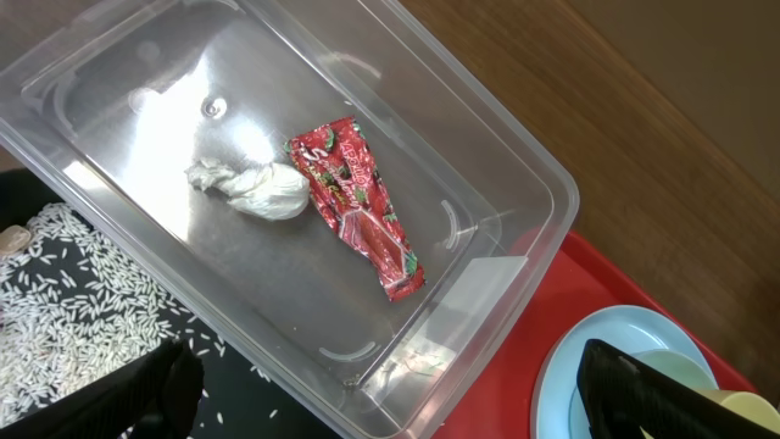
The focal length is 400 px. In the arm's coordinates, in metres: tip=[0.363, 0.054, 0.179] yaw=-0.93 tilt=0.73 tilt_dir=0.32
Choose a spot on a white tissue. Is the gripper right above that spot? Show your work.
White tissue: pixel (266, 190)
Going straight down, the gripper lands at: (314, 330)
Gap right in the picture ≈ -0.037 m
Gap up in the picture ≈ 0.085 m
Picture right, in the arm's axes = (cos(yaw), sin(yaw)) = (cos(-0.93), sin(-0.93)) = (0.598, -0.802)
Picture up, in the arm's axes = (-sin(yaw), cos(yaw)) = (0.802, 0.598)
Move = gap right × picture right + gap up × picture up = -0.037 × (0.598, -0.802) + 0.085 × (0.802, 0.598) = (0.046, 0.081) m
Goal = tip + move = (0.363, 0.054) + (0.046, 0.081) = (0.409, 0.135) m
Distance to move = √(0.046² + 0.081²) = 0.093 m
Lined up (within 0.02 m)? 0.093 ≥ 0.02, so no
